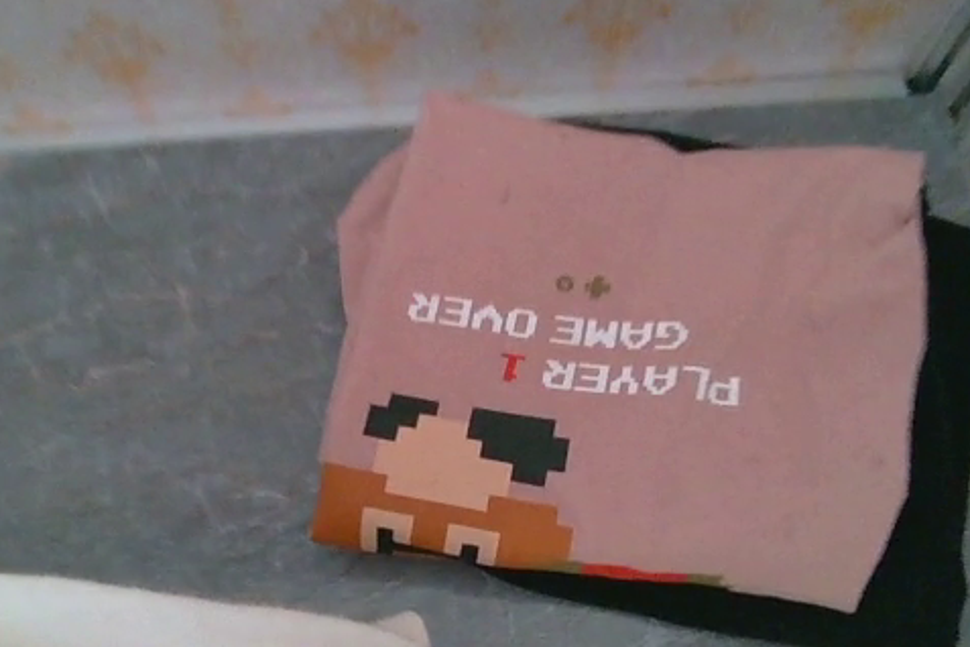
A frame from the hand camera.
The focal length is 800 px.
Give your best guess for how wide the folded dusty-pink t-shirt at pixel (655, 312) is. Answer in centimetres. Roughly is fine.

Somewhere near 23 centimetres.

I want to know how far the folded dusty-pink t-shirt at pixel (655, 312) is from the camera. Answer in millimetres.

That's 327 millimetres.

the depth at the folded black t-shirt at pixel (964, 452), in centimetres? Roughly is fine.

35 centimetres from the camera.

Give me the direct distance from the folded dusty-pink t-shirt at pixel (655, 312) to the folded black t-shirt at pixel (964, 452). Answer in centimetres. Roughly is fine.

My estimate is 16 centimetres.

